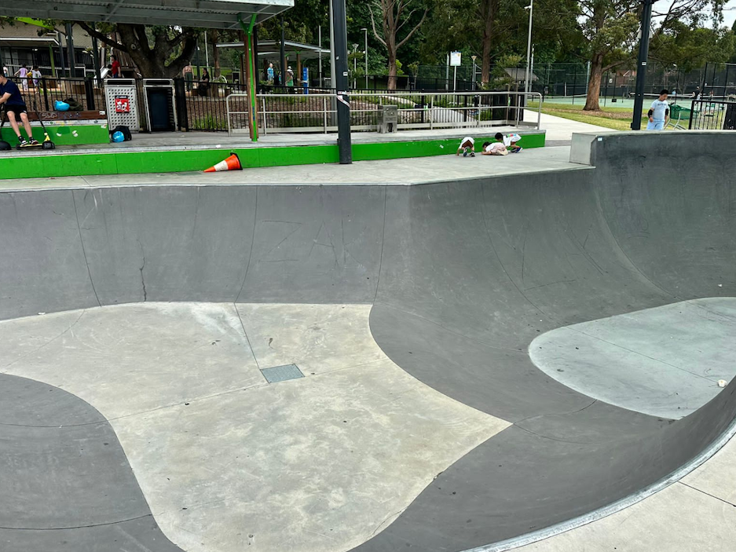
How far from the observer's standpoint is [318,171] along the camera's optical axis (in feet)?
39.6

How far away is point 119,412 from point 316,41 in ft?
201

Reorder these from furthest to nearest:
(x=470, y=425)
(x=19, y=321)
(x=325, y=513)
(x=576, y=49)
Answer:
(x=576, y=49) > (x=19, y=321) > (x=470, y=425) > (x=325, y=513)

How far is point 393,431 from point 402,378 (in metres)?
1.12

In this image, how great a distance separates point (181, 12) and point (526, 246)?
912 centimetres

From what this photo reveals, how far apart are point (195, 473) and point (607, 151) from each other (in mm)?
10259

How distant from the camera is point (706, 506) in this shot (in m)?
2.98

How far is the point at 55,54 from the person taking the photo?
5436cm

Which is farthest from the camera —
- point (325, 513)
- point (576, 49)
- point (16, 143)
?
point (576, 49)

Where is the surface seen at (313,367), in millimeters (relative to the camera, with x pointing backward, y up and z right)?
(-7060, -1032, -620)

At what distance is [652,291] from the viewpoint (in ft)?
34.2

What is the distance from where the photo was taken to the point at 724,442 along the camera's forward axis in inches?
138

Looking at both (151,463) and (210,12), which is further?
(210,12)

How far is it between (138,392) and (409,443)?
112 inches

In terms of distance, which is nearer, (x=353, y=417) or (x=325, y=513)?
(x=325, y=513)

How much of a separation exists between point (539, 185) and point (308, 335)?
5.71 m

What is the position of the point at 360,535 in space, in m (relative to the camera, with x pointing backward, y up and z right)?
(-4.38, -1.83, -0.05)

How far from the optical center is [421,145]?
1512 cm

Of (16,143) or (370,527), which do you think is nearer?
(370,527)

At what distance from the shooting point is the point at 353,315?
8.56m

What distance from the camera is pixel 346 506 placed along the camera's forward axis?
185 inches

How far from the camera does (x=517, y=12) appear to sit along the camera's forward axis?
99.2 feet

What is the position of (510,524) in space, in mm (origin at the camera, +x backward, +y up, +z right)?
(-4134, -1661, 957)
